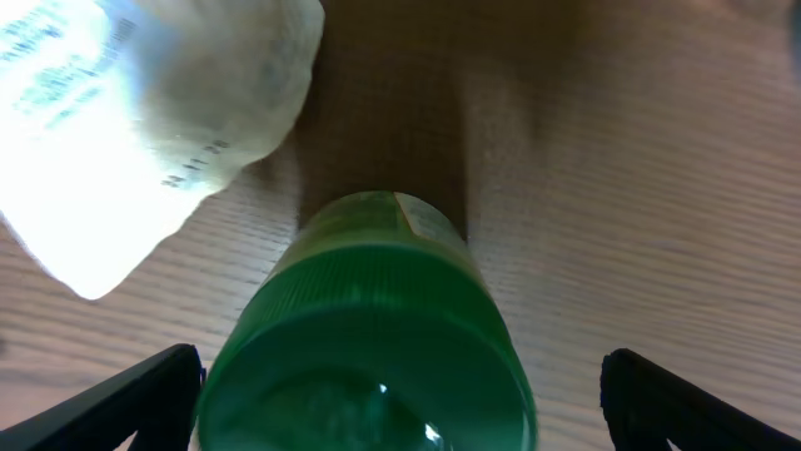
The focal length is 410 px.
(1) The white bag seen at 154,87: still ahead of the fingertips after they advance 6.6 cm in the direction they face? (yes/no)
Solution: no
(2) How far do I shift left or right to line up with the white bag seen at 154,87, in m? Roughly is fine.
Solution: left: 0.06 m
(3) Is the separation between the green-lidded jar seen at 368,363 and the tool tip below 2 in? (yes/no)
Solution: yes
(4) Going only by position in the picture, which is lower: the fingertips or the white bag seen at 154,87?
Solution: the fingertips
